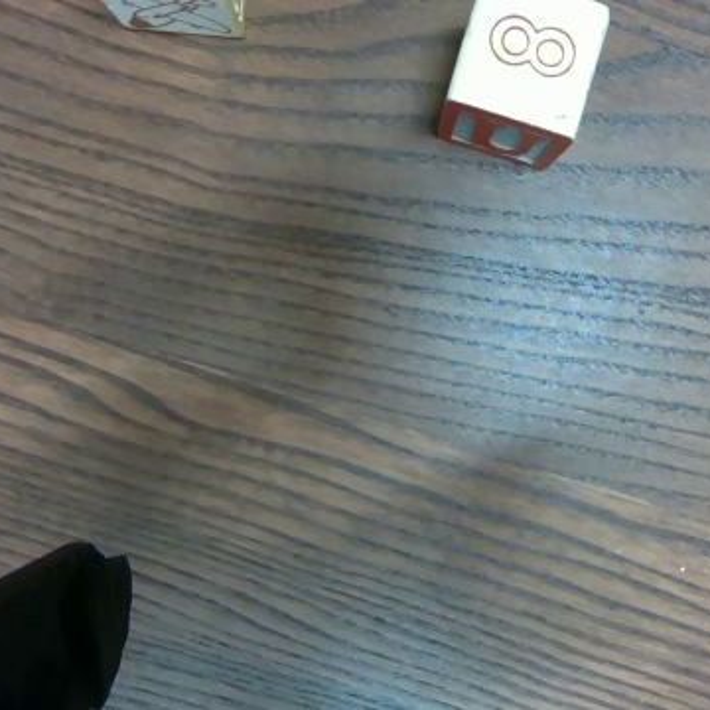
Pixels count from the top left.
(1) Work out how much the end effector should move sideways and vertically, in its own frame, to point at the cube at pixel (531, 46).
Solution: Right by 2.5 cm, up by 7.2 cm.
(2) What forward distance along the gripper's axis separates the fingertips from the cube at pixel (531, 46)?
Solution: Approximately 8.7 cm.
